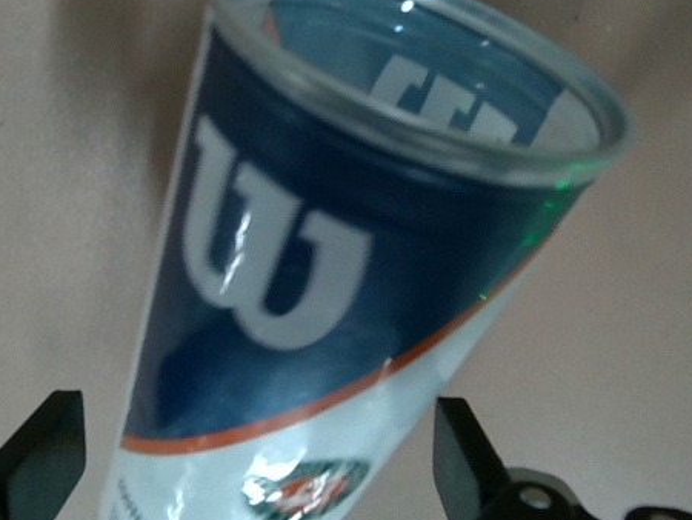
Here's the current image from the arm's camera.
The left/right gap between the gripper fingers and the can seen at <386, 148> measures 2 centimeters right.
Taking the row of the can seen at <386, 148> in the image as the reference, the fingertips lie below it.
